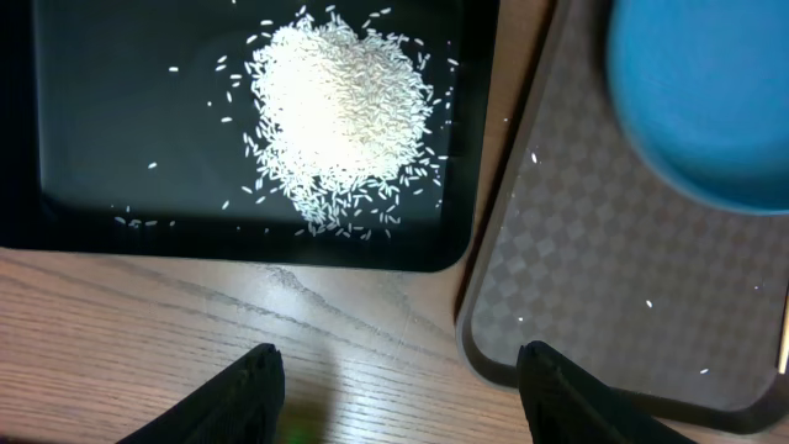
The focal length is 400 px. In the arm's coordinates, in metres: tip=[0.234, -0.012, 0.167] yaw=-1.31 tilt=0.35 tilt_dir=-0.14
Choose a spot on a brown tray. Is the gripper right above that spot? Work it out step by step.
Brown tray: at (634, 276)
Where the gripper would land: (358, 237)
Error right in the image ≈ 0.207 m
Error up in the image ≈ -0.034 m
Image right, in the arm's axes = (cos(yaw), sin(yaw)) = (cos(-1.31), sin(-1.31)) = (0.258, -0.966)
Image up, in the arm's axes = (-sin(yaw), cos(yaw)) = (0.966, 0.258)
Move = error right × image right + error up × image up = 0.207 × (0.258, -0.966) + (-0.034) × (0.966, 0.258) = (0.021, -0.209) m
Target = tip + move = (0.234, -0.012) + (0.021, -0.209) = (0.255, -0.221) m
Length of the move = √(0.021² + (-0.209)²) = 0.210 m
Lined up (within 0.02 m)? 0.210 ≥ 0.02, so no
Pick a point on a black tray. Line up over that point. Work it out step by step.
Black tray: at (105, 115)
Where the gripper would land: (358, 237)
Error right in the image ≈ -0.152 m
Error up in the image ≈ 0.076 m
Image right, in the arm's axes = (cos(yaw), sin(yaw)) = (cos(-1.31), sin(-1.31)) = (0.258, -0.966)
Image up, in the arm's axes = (-sin(yaw), cos(yaw)) = (0.966, 0.258)
Move = error right × image right + error up × image up = -0.152 × (0.258, -0.966) + 0.076 × (0.966, 0.258) = (0.034, 0.166) m
Target = tip + move = (0.234, -0.012) + (0.034, 0.166) = (0.268, 0.154) m
Length of the move = √(0.034² + 0.166²) = 0.169 m
Lined up to begin with (within 0.02 m)? 0.169 ≥ 0.02, so no
